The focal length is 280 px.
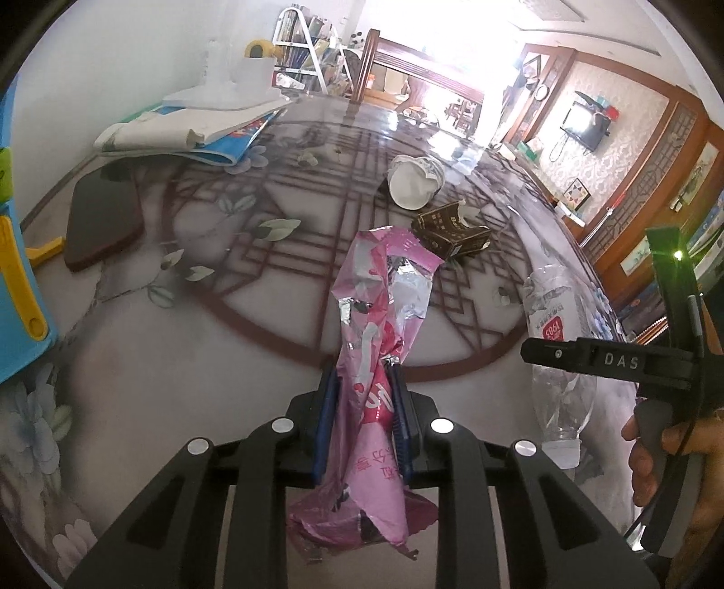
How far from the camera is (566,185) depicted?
2268 mm

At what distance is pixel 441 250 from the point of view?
0.240 metres

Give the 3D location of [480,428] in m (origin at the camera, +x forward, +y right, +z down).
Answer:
(0.157, 0.076, 0.080)

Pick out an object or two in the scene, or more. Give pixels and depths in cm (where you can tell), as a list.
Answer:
- glass-topped table (180,407)
- dark brown board (102,222)
- crumpled pink foil wrapper (385,290): 13.1 cm

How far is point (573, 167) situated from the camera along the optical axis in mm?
2148

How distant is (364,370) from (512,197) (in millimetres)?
478

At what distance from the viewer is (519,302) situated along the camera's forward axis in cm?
24.6

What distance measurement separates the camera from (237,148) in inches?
9.79

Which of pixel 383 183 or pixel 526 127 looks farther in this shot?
pixel 526 127

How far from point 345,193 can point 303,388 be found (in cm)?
20.0

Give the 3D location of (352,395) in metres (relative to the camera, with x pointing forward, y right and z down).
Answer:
(0.107, -0.004, 0.036)

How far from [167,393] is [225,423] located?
0.122 ft

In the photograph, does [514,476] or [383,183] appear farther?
[383,183]

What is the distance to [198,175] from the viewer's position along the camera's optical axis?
0.226m

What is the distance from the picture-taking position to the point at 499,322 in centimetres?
21.9

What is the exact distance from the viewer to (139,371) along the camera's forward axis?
4.59 inches

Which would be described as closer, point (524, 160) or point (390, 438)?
point (390, 438)

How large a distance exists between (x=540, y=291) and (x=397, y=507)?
0.211 metres
